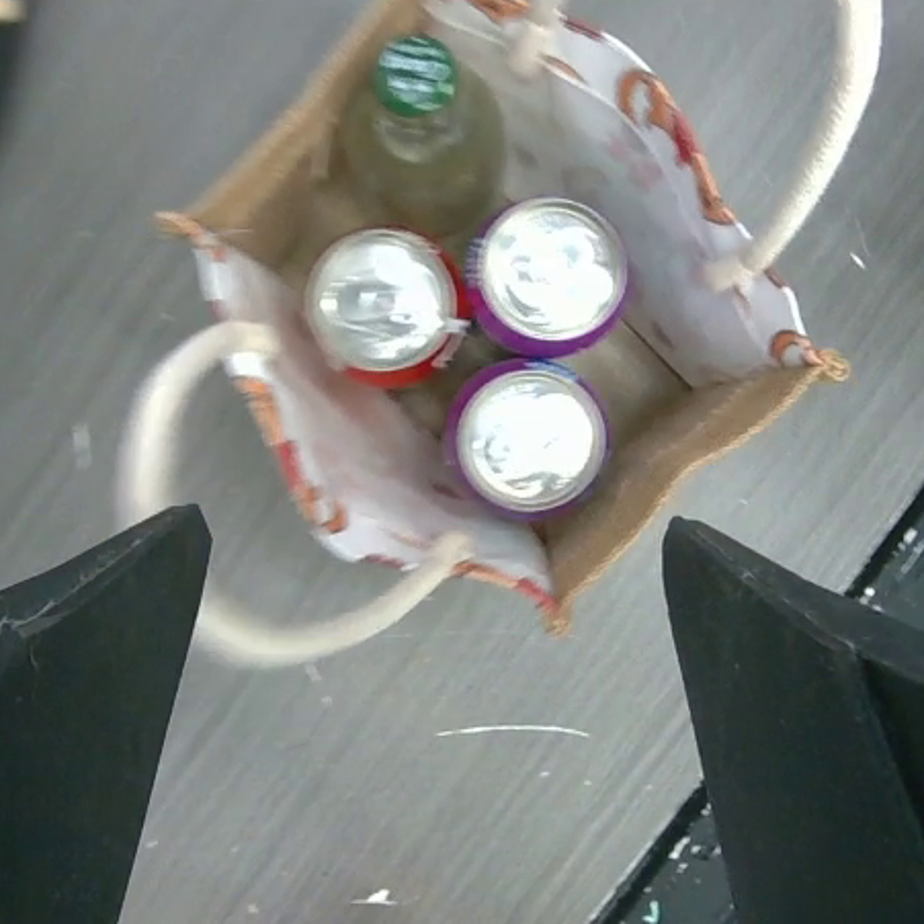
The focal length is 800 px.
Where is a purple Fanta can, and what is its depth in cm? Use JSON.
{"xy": [548, 263], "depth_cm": 30.8}
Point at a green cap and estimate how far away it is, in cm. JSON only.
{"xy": [414, 68], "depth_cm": 25.3}
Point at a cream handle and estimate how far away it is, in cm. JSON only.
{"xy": [820, 154], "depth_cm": 21.2}
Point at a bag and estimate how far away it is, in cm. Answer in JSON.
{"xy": [716, 355], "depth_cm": 33.6}
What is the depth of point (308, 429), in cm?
30.8
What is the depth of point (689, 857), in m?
0.425
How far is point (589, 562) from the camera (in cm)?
27.3
